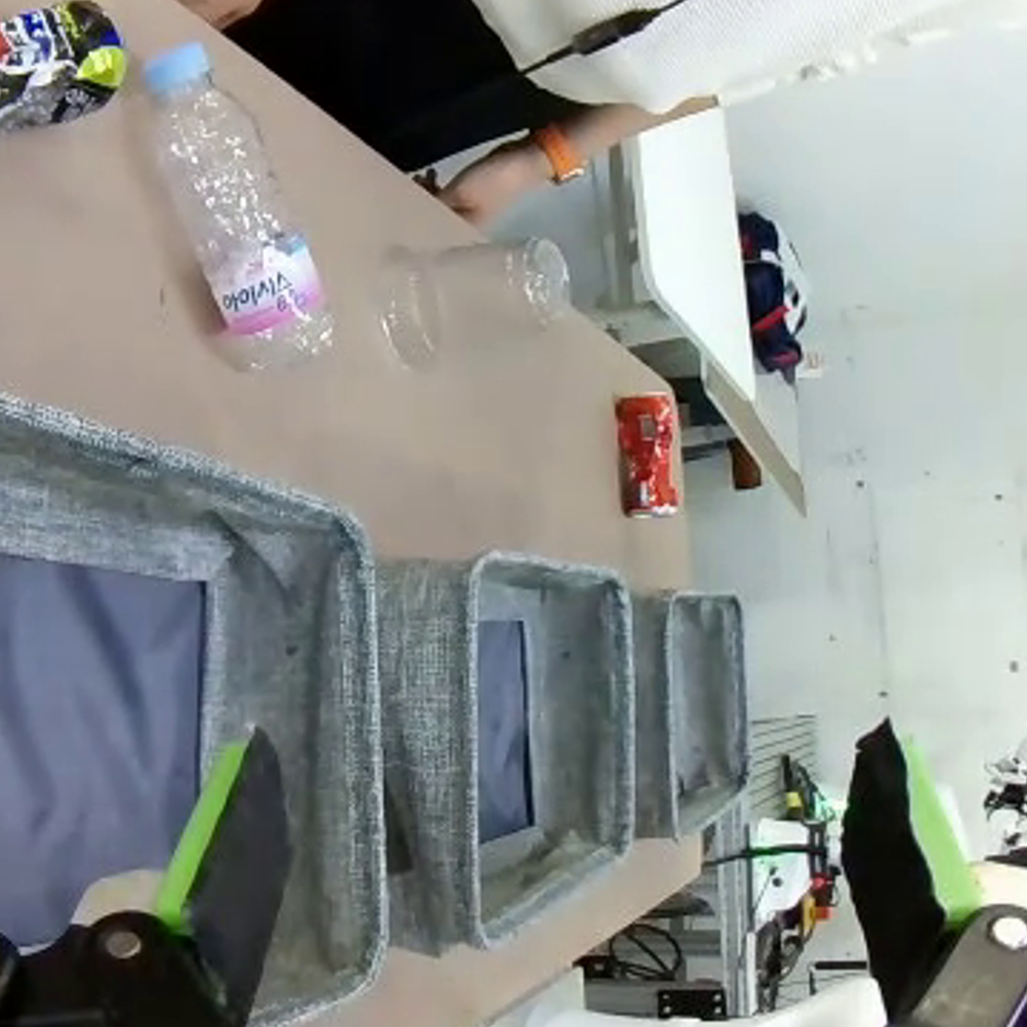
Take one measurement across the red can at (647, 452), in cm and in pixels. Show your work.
Physical size ≈ 12.5 cm
Endpoints: (646, 396), (649, 516)
Size in the image = √((649 - 646)² + (516 - 396)²) = 120 px
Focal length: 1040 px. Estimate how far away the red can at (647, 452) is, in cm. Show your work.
Distance from the camera = focal length × physical size / size in the image = 1040 × 12.5 / 120 = 108.3 cm
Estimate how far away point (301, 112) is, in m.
0.601
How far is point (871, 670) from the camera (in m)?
3.507
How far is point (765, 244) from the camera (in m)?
2.599
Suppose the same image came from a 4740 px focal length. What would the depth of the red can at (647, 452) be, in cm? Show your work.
Distance from the camera = focal length × physical size / size in the image = 4740 × 12.5 / 120 = 493.8 cm
